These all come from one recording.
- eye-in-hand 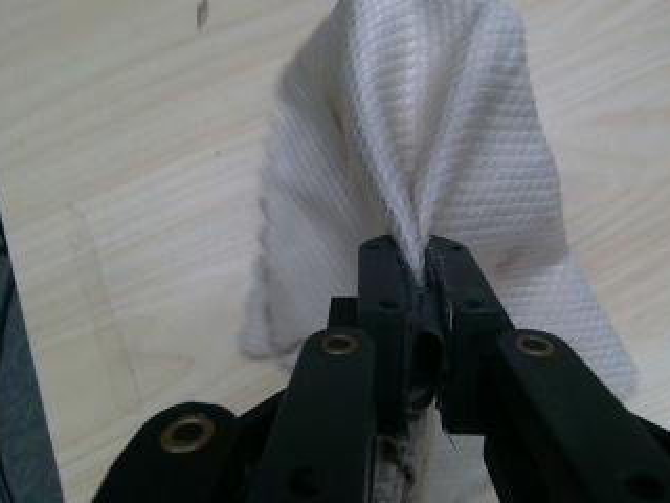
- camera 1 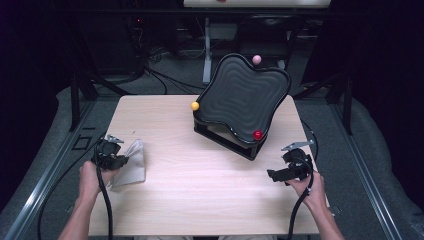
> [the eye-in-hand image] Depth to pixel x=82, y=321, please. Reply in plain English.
Approximately 18.5 centimetres.
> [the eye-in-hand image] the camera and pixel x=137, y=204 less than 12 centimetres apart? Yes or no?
no
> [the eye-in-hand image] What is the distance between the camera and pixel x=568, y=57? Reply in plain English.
Roughly 17.6 centimetres.
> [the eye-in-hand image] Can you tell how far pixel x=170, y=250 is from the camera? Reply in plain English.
18.6 centimetres, roughly.
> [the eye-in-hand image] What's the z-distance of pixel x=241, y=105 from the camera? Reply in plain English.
Estimated at 19.6 centimetres.
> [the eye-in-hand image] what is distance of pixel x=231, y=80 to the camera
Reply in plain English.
Maybe 20.0 centimetres.
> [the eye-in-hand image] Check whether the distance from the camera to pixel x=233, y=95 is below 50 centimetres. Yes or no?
yes
